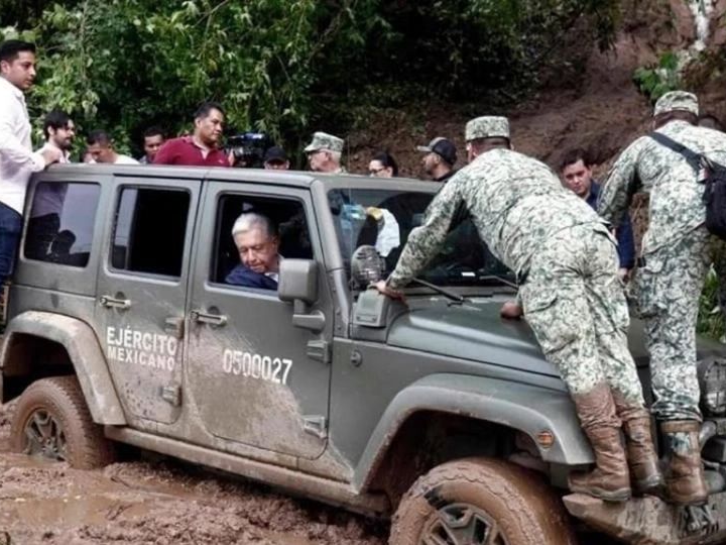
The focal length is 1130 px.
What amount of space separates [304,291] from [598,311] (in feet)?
3.90

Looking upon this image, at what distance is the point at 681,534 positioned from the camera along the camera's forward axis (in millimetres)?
4009

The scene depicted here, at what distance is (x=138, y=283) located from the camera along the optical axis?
18.0 feet

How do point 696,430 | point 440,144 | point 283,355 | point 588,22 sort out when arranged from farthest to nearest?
1. point 588,22
2. point 440,144
3. point 283,355
4. point 696,430

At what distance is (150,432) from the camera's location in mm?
5484

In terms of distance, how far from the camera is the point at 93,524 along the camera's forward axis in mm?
5072

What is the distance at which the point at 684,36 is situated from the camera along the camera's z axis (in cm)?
1228

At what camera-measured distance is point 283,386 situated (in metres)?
4.81

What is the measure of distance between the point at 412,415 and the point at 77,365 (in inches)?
83.7

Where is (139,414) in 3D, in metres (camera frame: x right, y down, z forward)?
(-1.09, 0.69, 5.53)

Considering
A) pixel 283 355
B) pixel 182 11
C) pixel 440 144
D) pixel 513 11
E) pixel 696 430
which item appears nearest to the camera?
pixel 696 430

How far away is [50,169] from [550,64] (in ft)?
28.6

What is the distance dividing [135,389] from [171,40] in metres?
5.32

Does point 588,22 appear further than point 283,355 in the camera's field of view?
Yes

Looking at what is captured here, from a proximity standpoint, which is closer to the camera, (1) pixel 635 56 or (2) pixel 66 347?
(2) pixel 66 347

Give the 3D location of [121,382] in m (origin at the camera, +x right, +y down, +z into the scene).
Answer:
(-1.20, 0.54, 5.61)

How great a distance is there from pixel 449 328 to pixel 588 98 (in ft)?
28.4

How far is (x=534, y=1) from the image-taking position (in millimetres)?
12602

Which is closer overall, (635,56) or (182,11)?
(182,11)

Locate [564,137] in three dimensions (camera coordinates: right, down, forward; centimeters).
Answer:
(203, -136, 1128)

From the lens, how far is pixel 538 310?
4048 mm

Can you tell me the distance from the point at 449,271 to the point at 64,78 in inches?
257

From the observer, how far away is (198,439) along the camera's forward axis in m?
5.23
